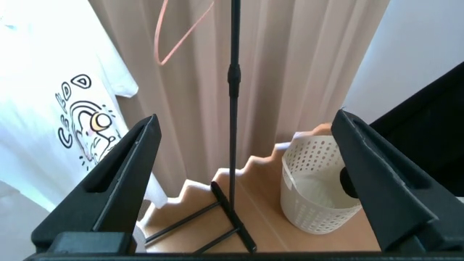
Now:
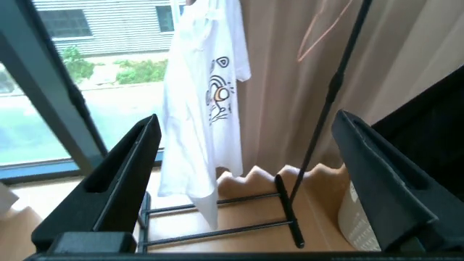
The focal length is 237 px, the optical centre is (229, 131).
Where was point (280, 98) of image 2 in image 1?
[187, 104]
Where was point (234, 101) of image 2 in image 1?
[121, 125]
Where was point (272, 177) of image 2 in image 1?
[208, 187]
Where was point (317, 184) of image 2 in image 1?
[254, 179]
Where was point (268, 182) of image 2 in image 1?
[205, 193]
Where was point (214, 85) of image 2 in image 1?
[83, 113]
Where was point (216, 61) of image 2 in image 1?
[70, 82]
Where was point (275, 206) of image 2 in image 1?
[218, 218]
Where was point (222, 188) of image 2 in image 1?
[156, 219]
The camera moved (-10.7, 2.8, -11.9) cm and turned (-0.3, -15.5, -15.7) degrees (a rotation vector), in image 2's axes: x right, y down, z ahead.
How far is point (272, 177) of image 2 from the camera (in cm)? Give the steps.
In image 1: (208, 187)
Lens distortion: small
Corrected for the turn = (208, 187) rotated by (0.3, 15.5, 15.7) degrees = (257, 187)
Parallax in x = 257 − 272 = -15 px
Pixels from centre = 257 − 229 = 28 px
Depth = (focal length × move right − pixels from centre × move ahead) / parallax = (237 × (-10.7) − 28 × (-11.9)) / (-15) = (-2535.9 − (-333.2)) / (-15) = -2202.7 / (-15) = 146.8 cm
